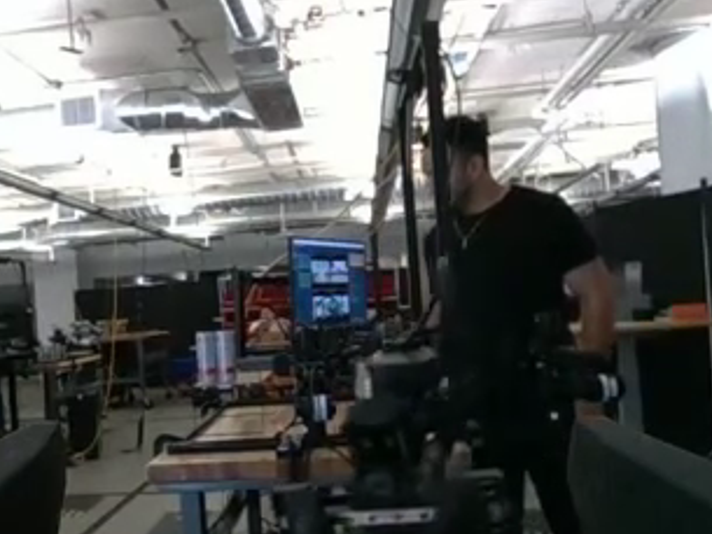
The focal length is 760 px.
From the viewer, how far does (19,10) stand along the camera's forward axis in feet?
12.754

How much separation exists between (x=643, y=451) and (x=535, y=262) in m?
1.818

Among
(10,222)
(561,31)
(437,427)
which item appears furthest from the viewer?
(10,222)

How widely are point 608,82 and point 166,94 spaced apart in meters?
2.881

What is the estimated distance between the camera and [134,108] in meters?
5.080

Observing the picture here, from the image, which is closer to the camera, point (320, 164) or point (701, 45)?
point (701, 45)

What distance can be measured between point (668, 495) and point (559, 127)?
5.377m

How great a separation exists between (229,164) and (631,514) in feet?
17.480

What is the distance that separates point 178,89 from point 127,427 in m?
2.342

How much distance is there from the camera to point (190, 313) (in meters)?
5.050

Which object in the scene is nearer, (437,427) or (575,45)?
(437,427)

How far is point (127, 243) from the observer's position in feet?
17.160

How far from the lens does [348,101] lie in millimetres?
5337

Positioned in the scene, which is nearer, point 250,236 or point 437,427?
point 437,427

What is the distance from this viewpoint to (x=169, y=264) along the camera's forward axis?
17.289ft

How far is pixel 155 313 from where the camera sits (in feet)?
16.465

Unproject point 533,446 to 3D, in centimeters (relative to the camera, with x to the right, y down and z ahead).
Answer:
(39.3, 40.7, 174.5)

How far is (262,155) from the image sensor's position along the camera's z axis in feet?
17.458

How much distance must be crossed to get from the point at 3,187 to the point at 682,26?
4.345 m

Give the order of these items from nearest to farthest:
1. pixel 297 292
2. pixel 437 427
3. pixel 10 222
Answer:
1. pixel 437 427
2. pixel 297 292
3. pixel 10 222

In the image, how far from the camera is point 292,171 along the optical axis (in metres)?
5.375

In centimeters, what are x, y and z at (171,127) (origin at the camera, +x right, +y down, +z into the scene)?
(-126.4, -95.3, 511.6)

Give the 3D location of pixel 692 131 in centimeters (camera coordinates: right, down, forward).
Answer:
(185.7, -74.5, 459.7)
